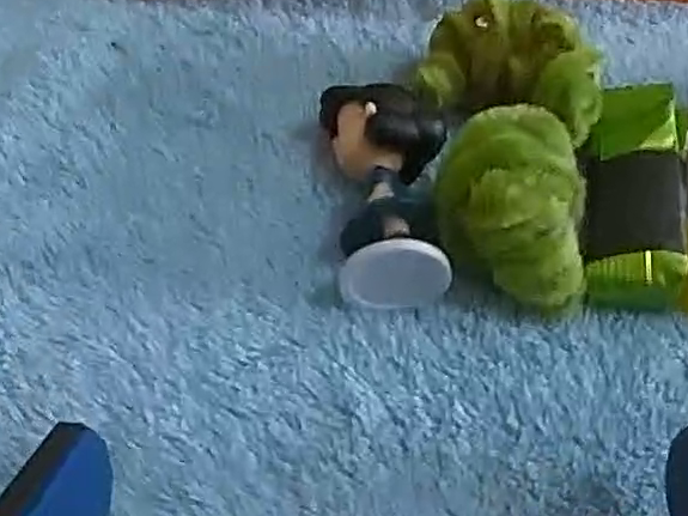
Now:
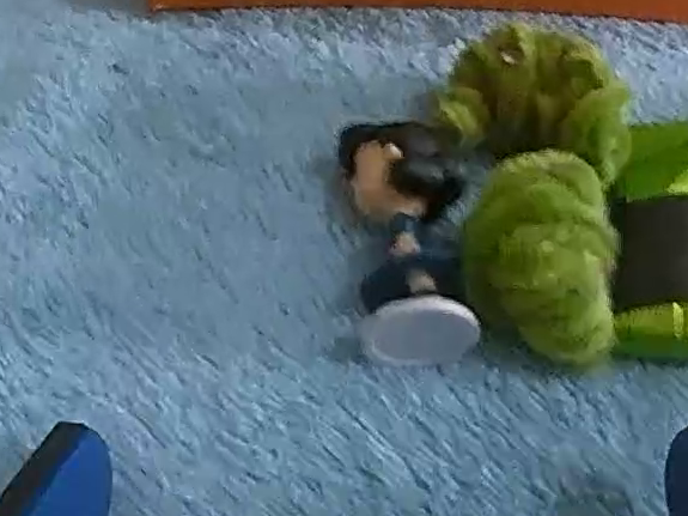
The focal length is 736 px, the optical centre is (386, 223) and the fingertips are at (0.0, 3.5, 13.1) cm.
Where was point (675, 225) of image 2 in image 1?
[647, 180]
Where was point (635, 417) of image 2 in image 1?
[609, 361]
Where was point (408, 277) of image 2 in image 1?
[384, 223]
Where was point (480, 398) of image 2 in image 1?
[455, 340]
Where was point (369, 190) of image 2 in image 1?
[349, 149]
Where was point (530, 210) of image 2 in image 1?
[498, 157]
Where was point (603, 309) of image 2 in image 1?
[572, 252]
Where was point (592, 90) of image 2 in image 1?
[563, 52]
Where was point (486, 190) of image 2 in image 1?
[457, 142]
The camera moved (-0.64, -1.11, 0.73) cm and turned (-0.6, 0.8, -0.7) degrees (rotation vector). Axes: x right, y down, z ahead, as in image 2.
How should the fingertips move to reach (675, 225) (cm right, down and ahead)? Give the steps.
Match in image 1: (647, 180)
Lens distortion: noticeable, but triangulation still works here
With the camera's turn undone = (647, 180) rotated by (0.6, -0.8, 0.7) degrees = (636, 176)
Disparity in y = 176 - 225 = -49 px
Pixels from centre = 176 - 223 = -47 px
Depth = (focal length * move down - pixels from centre * move ahead) / disparity = (736 * (-1.11) - (-47) * 0.73) / (-49) = (-816.96 - (-34.31)) / (-49) = -782.65 / (-49) = 16.0 cm
Right of the camera ~ 6.6 cm
Down from the camera ~ 0.0 cm
From the fingertips = (right, down, depth) - fingertips = (6.6, 0.0, 16.0) - (0.0, 3.5, 13.1) = (6.6, -3.5, 2.9) cm
Would the fingertips close on that exact spot? no
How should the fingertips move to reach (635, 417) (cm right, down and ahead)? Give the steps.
Match in image 1: (609, 361)
Lens distortion: too large to triangulate
Depth by eye ~ 13.5 cm
Right of the camera ~ 4.9 cm
Down from the camera ~ 3.8 cm
From the fingertips = (right, down, depth) - fingertips = (4.9, 3.8, 13.5) - (0.0, 3.5, 13.1) = (4.9, 0.3, 0.4) cm
Would the fingertips close on that exact spot? maybe
